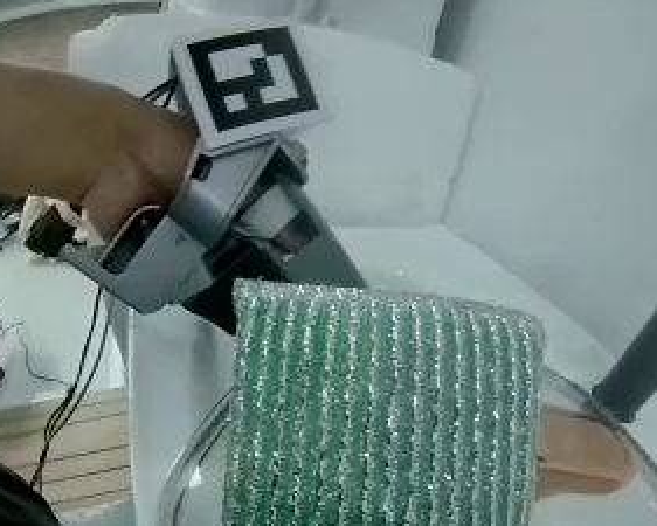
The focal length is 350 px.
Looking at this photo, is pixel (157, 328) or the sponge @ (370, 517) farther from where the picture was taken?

pixel (157, 328)

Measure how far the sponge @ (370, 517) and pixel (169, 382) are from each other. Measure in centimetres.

18.4 centimetres

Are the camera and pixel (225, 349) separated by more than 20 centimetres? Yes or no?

yes

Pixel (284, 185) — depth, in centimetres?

19.5 centimetres

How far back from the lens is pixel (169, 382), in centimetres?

20.5 centimetres

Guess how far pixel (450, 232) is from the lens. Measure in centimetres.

52.6 centimetres

